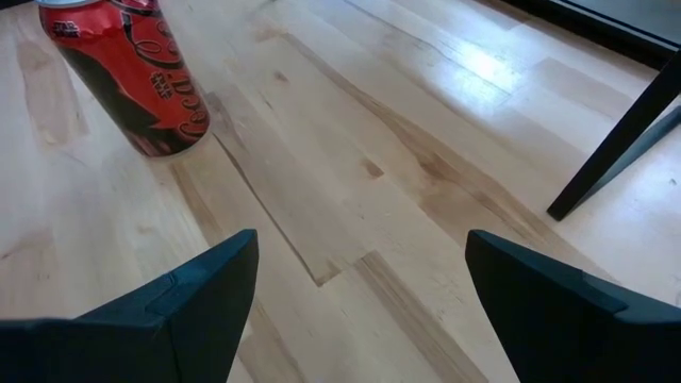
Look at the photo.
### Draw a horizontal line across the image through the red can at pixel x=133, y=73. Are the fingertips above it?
no

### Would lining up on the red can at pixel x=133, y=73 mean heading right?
no

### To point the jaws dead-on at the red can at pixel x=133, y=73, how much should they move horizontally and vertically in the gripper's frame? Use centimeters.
left: 14.0 cm, up: 4.8 cm

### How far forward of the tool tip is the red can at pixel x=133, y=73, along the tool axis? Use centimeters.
13.2 cm

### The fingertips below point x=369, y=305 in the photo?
no

